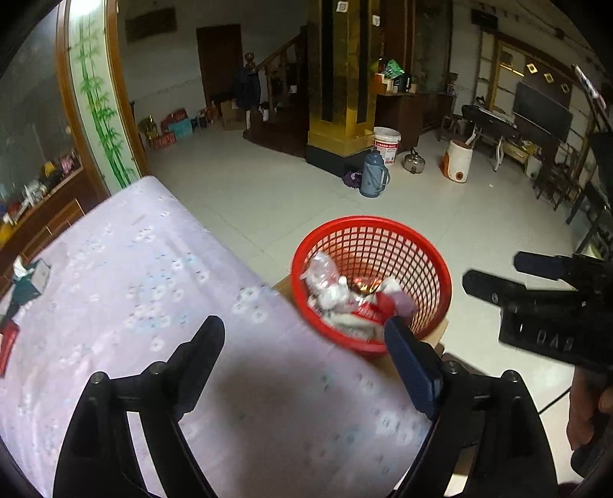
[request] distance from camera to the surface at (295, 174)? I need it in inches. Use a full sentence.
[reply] The distance between the lens and the surface at (295, 174) is 81.9 in.
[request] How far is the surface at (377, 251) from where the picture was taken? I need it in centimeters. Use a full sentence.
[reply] From the lens, the surface at (377, 251) is about 37.7 cm away.
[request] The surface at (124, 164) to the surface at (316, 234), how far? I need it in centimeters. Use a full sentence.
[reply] The direct distance between the surface at (124, 164) and the surface at (316, 234) works out to 120.5 cm.
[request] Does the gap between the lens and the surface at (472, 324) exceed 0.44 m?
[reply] Yes
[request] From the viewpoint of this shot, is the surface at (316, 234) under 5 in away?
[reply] No
